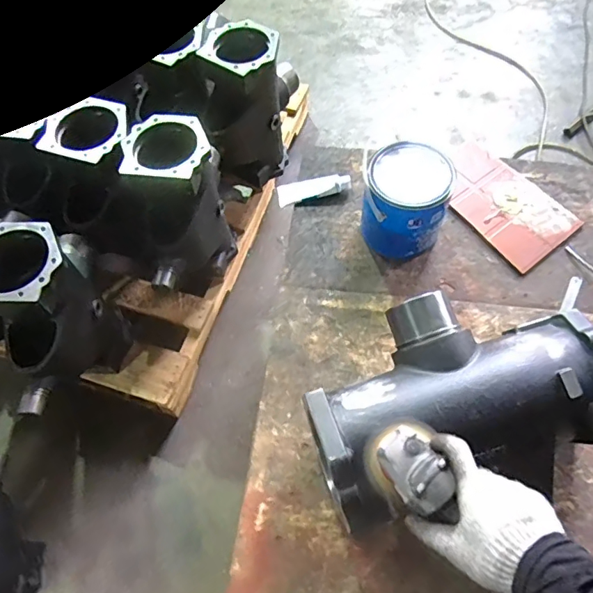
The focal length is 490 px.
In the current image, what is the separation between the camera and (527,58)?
2.166m

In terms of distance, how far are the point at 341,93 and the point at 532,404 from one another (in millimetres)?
1607

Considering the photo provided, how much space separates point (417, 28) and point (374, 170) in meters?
1.694

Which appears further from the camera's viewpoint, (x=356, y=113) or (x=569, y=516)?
(x=356, y=113)

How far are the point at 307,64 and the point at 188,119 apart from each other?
45.19 inches

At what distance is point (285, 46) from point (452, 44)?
28.80 inches

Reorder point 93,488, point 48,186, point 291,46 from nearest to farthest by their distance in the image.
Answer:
1. point 48,186
2. point 93,488
3. point 291,46

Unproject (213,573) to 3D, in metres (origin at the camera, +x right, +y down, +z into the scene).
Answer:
(-0.199, 0.664, 1.174)

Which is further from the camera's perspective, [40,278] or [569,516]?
[40,278]

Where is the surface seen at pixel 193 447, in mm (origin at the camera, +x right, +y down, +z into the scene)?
(-268, 392, 1272)

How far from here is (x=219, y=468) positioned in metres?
1.267

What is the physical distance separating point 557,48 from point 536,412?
2.192 m

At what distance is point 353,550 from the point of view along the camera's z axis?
73.0 cm

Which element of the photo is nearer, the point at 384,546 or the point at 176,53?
the point at 384,546

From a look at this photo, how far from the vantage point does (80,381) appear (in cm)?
125.6

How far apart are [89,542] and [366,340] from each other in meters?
0.899

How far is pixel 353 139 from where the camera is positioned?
1.843 meters

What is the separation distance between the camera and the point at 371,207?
873mm

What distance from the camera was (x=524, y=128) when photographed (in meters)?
1.875

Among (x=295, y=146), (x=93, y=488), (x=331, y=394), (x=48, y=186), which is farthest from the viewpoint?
(x=295, y=146)

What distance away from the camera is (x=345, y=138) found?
1.832m

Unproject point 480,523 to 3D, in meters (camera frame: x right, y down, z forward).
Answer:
(0.164, 0.202, 0.437)

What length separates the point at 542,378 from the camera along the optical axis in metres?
0.649
